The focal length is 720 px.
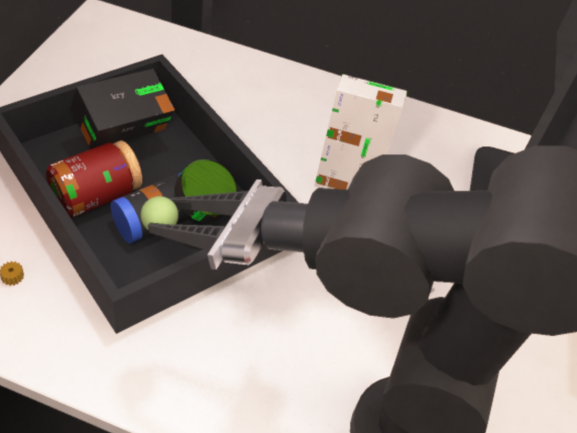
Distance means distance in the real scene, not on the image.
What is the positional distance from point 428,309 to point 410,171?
7.08 inches

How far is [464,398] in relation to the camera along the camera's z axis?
2.261 ft

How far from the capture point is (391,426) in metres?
0.821

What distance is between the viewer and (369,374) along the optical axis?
0.940 meters

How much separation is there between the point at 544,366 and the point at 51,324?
65.6 cm

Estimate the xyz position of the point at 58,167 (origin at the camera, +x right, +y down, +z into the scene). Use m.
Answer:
(-0.322, -0.069, 0.990)

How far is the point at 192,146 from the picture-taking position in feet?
3.825

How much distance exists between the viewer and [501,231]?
0.546 meters

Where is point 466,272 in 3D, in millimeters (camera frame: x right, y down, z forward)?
(138, 43, 568)

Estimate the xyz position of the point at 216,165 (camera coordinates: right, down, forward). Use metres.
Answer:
(-0.102, -0.073, 1.014)

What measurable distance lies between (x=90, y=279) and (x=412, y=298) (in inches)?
18.36

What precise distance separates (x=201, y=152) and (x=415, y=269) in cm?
61.9

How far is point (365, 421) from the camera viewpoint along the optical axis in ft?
2.818

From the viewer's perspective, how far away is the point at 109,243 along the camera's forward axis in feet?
3.334

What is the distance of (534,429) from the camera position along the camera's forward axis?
0.923 meters

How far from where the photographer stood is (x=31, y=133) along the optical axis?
1.121 metres

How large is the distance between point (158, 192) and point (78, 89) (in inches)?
7.48
